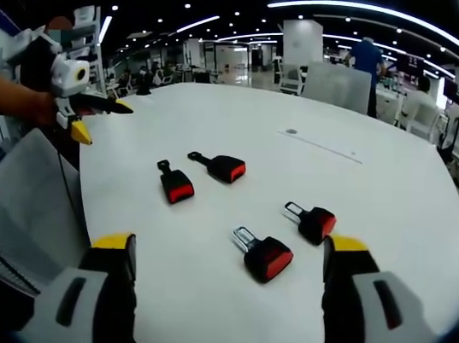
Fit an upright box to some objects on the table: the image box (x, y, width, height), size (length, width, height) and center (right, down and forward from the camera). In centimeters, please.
- black seat belt buckle: [232, 226, 61, 57], [8.6, 4.8, 2.8], [3.2, 10.1, 21.2] cm
- black seat belt buckle: [285, 201, 51, 45], [8.4, 4.5, 2.9], [11.5, 7.3, 24.7] cm

